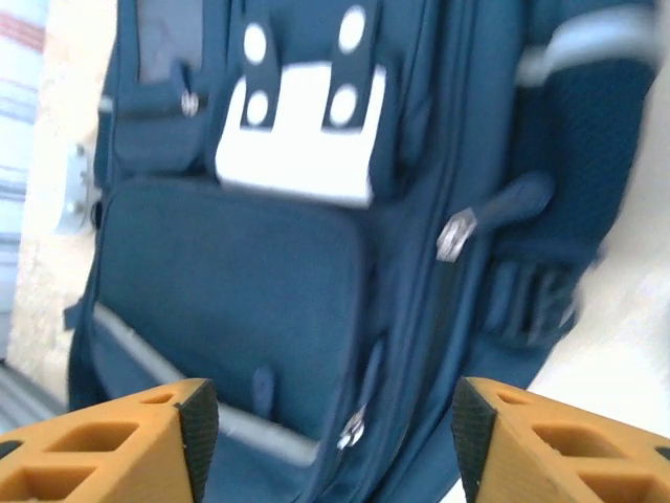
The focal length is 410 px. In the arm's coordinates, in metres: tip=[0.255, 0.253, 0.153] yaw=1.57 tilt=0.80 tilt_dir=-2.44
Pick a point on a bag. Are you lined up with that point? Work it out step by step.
Bag: at (242, 284)
Where the gripper would land, going straight down: (460, 352)
Offset right in the picture ≈ -0.104 m
Offset up in the picture ≈ 0.029 m
Picture right, in the arm's axes = (cos(yaw), sin(yaw)) = (cos(1.57), sin(1.57)) = (0.001, 1.000)
Picture up, in the arm's axes = (-sin(yaw), cos(yaw)) = (-1.000, 0.001)
Move = offset right · picture right + offset up · picture up = -0.104 · (0.001, 1.000) + 0.029 · (-1.000, 0.001) = (-0.029, -0.104) m
Target = tip + move = (0.255, 0.253) + (-0.029, -0.104) = (0.226, 0.149) m
Length of the move = √((-0.029)² + (-0.104)²) = 0.108 m
Lined up (within 0.02 m)? 0.108 ≥ 0.02, so no
